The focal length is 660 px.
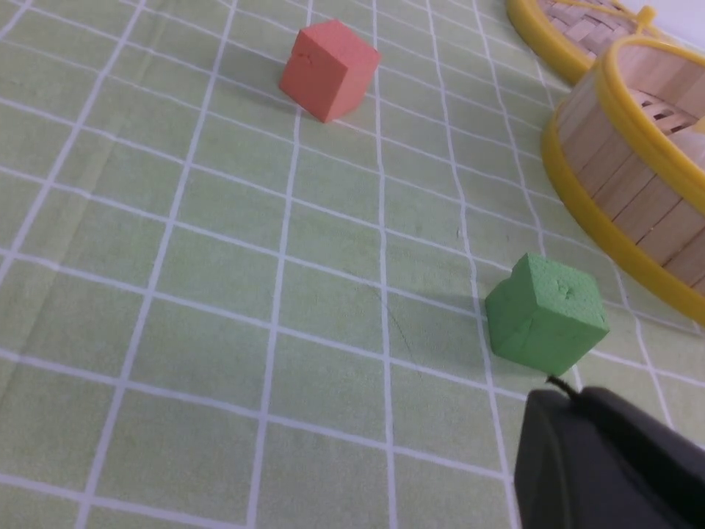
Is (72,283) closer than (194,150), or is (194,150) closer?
(72,283)

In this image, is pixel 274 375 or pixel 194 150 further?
pixel 194 150

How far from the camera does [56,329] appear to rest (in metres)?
0.203

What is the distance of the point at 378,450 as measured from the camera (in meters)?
0.225

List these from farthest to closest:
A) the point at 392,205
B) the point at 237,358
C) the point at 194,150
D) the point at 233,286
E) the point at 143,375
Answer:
the point at 392,205
the point at 194,150
the point at 233,286
the point at 237,358
the point at 143,375

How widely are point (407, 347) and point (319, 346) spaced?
3.9 centimetres

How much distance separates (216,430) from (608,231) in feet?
0.868

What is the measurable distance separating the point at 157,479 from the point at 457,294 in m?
0.162

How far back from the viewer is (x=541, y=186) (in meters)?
0.405

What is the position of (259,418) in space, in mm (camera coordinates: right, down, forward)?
(-30, 50, 213)

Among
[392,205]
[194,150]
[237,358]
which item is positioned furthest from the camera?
[392,205]

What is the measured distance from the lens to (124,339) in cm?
21.1

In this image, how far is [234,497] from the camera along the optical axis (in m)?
0.192

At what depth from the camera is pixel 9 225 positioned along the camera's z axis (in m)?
0.222

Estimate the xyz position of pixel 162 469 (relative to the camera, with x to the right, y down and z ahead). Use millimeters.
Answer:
(-55, 59, 188)

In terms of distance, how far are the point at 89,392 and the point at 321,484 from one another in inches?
3.01

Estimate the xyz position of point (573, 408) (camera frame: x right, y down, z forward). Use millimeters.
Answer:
(35, 23, 108)

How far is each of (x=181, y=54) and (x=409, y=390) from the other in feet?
0.688

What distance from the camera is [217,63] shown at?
13.67 inches

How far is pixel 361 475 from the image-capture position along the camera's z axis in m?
0.216

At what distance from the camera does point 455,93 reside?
0.443 metres

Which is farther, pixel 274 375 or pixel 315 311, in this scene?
pixel 315 311

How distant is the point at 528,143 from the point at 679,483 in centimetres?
36.9
